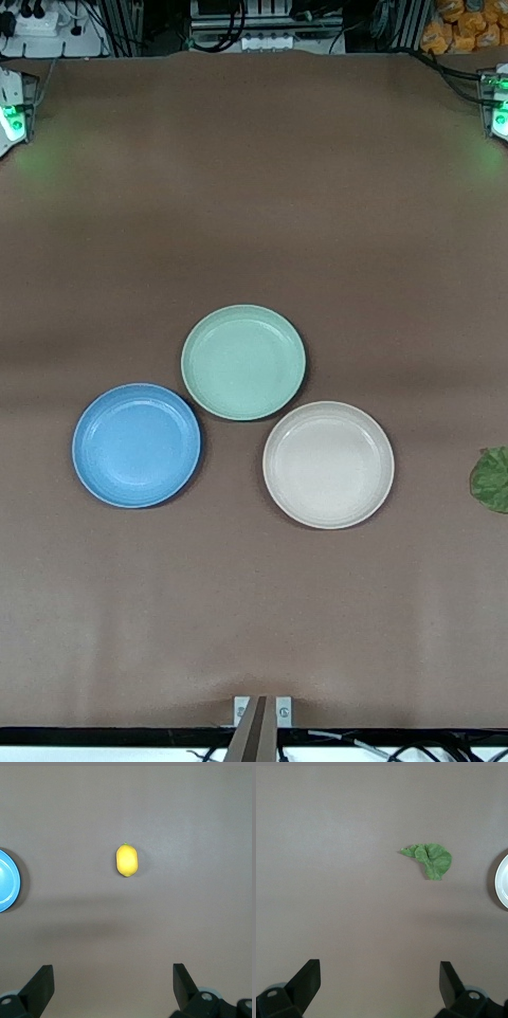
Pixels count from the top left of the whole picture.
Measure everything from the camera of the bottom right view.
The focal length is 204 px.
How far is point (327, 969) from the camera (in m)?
0.65
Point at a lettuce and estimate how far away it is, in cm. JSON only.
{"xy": [433, 859], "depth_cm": 57.4}
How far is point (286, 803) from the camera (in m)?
0.57
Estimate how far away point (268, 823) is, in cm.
58.0
